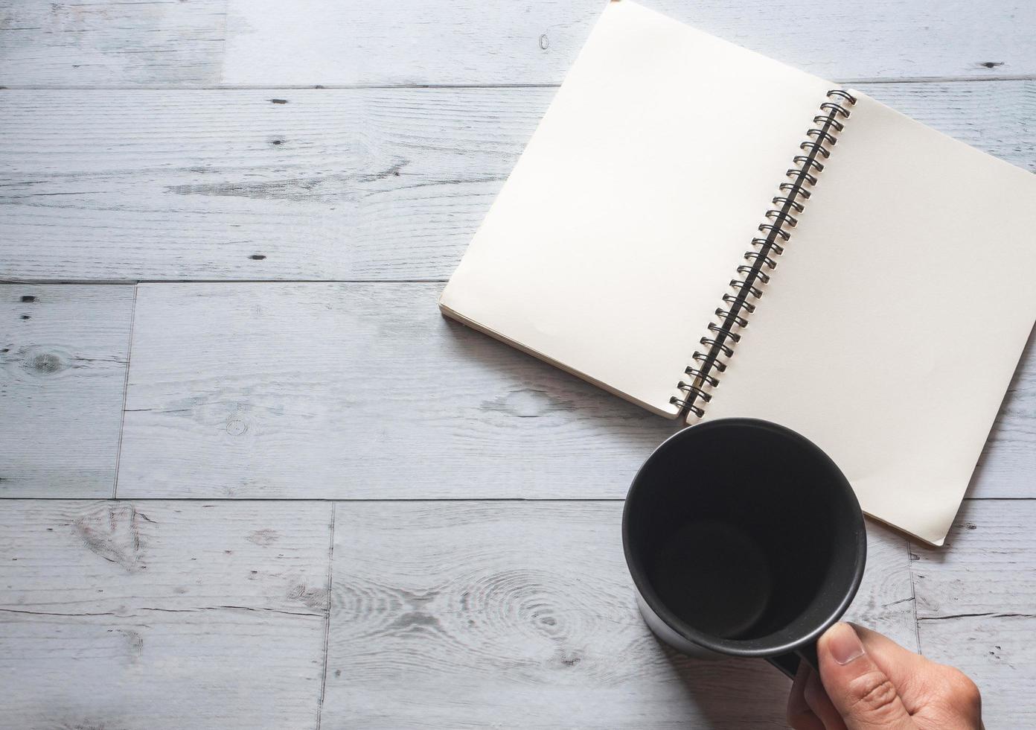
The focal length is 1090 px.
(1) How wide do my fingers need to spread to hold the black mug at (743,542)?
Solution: 0.090m
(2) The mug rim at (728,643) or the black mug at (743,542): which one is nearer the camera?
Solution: the mug rim
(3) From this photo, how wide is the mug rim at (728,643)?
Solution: 0.081m
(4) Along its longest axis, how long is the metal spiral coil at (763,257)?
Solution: 0.146m
